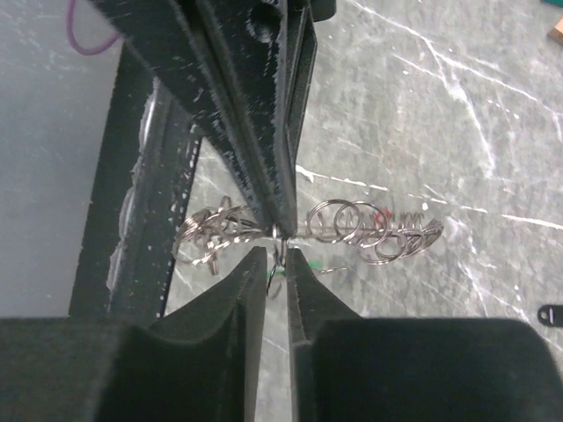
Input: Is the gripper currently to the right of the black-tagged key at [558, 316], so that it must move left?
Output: No.
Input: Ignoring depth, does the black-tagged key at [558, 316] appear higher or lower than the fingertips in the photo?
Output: Lower.
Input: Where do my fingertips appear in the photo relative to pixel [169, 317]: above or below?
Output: Above.
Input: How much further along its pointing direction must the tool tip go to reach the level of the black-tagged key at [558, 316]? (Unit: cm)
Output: 8.0 cm.
